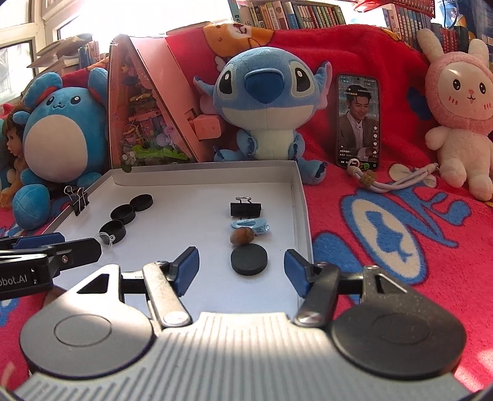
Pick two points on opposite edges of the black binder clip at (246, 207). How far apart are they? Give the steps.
Actual size: about 3.4 cm
Edges: (230, 207), (261, 207)
Size in the image = 261 - 230 = 31 px
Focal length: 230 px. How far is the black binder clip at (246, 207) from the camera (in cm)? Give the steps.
Distance = focal length * actual size / size in the image = 230 * 3.4 / 31 = 25.2 cm
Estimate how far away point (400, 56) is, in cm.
28.5
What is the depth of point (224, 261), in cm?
21.0
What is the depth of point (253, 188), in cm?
30.9
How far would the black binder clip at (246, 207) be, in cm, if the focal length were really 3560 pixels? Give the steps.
Distance = focal length * actual size / size in the image = 3560 * 3.4 / 31 = 390.5 cm
